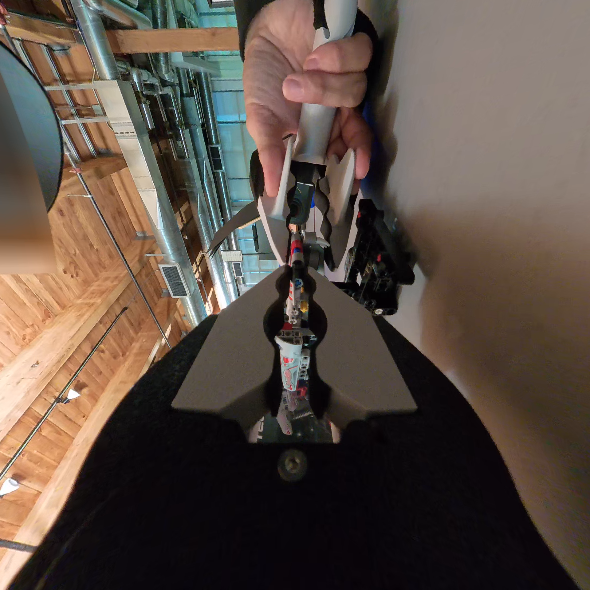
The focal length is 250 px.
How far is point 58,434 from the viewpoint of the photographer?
2.749 m

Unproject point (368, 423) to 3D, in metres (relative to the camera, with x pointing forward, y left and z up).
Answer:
(0.062, -0.019, -0.032)

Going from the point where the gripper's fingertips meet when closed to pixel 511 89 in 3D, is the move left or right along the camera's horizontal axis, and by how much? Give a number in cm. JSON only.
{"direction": "right", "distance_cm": 6.5}

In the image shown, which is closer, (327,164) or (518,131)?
(518,131)

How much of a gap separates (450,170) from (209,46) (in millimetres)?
4117

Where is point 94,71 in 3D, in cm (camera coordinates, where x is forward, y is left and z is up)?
(301.3, 244.1, 272.1)

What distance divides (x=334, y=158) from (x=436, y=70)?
0.089 metres

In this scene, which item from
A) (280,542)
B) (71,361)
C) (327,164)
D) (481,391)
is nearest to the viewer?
(280,542)

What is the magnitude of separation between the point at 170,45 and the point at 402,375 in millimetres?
4319

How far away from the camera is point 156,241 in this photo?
4.204 meters

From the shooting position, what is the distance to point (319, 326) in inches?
3.82

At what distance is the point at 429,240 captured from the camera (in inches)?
4.78

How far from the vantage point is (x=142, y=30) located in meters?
2.805

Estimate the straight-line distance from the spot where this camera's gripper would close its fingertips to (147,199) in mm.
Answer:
4102

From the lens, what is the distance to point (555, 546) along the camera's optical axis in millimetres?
67

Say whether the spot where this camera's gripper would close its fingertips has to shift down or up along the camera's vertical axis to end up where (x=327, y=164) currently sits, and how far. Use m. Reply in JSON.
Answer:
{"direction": "up", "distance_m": 0.097}

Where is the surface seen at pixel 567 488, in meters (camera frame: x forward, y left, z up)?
(0.063, -0.070, -0.050)

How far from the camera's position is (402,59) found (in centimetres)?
14.2

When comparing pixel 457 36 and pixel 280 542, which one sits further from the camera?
pixel 457 36

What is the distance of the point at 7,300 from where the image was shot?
90.20 inches

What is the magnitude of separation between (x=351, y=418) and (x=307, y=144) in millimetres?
203

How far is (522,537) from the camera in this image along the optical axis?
0.044m

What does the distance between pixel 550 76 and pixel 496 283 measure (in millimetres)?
55

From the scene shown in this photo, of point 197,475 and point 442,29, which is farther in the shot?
point 442,29

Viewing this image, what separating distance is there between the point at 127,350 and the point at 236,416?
188.06 inches

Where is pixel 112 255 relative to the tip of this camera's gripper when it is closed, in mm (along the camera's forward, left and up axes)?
(3518, 2713, 576)

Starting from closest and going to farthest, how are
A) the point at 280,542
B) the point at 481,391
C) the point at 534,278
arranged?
1. the point at 280,542
2. the point at 534,278
3. the point at 481,391
